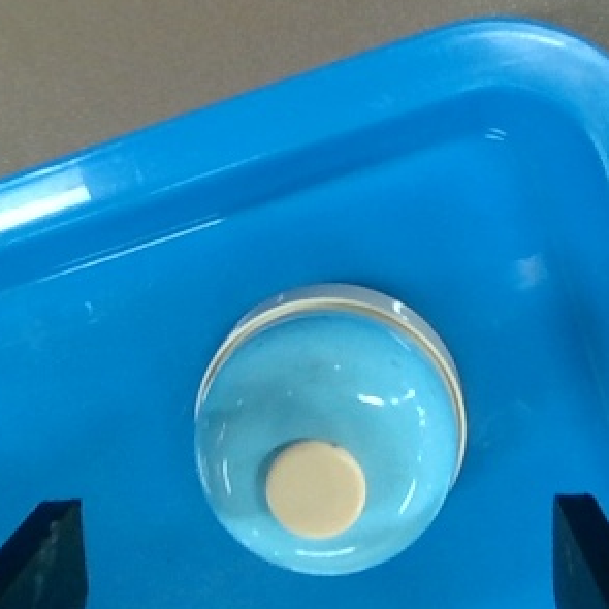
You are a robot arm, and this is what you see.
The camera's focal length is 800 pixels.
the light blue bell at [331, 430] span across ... 60 millimetres.
